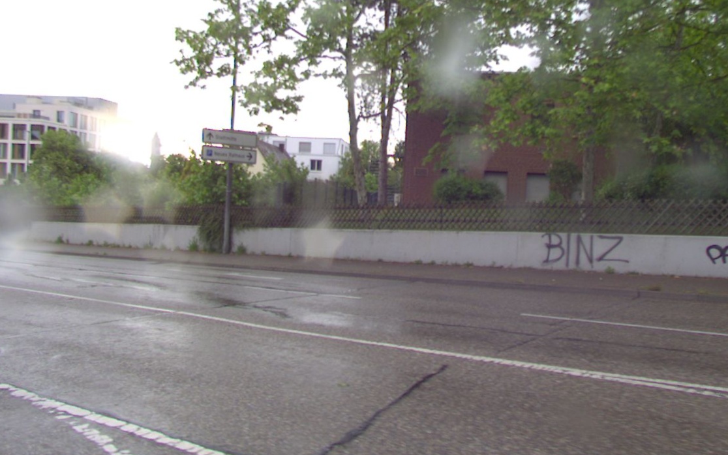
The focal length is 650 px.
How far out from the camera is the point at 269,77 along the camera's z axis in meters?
16.2

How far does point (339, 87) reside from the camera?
64.5 feet

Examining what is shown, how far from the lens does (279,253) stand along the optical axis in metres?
20.9

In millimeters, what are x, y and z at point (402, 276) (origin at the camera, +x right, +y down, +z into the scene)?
(881, 1080, 14962)

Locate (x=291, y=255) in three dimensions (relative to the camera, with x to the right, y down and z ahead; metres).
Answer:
(-2.29, 0.84, 20.59)

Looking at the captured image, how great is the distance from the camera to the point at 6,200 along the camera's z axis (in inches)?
1382

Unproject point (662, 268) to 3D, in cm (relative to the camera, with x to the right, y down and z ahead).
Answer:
(643, 86, 1389)

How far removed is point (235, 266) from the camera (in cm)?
1842

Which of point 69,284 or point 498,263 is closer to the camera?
point 69,284

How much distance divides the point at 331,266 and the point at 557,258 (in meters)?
5.80

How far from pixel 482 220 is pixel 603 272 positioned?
20.1 feet

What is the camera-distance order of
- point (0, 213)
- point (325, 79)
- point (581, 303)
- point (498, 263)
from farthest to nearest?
point (0, 213) → point (325, 79) → point (498, 263) → point (581, 303)

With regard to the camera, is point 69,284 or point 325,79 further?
point 325,79

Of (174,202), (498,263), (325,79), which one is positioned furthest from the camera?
(174,202)

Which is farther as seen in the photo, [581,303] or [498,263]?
[498,263]

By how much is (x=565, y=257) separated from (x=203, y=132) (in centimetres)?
1215

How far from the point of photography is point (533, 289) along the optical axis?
42.1 ft

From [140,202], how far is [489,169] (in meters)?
17.4

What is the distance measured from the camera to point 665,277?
1352 cm

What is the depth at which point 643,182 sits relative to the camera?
20.2 metres

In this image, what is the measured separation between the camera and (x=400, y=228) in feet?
61.5

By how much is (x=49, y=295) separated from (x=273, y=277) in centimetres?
527

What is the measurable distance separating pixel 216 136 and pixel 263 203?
9.66 feet
